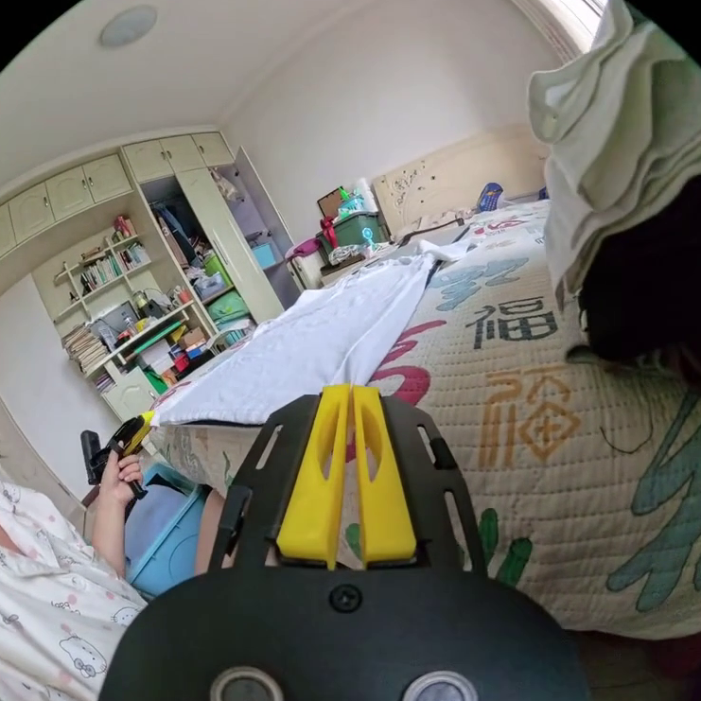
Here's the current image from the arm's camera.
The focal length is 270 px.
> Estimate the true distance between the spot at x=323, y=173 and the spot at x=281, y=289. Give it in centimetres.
I get 199.4 cm.
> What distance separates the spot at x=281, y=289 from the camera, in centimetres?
Maybe 446.0 cm.
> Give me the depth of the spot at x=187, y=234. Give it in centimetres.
329.5 cm.
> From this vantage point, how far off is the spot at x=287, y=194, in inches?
Roughly 144.4 in.
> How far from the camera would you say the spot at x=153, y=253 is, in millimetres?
Roughly 3008 mm from the viewpoint.
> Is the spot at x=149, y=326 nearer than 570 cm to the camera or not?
yes
